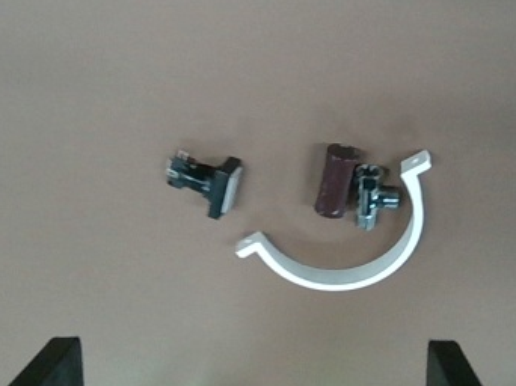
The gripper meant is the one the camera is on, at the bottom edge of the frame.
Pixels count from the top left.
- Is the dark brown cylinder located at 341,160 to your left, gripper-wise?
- No.
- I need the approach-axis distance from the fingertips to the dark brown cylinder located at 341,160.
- It's 0.342 meters.
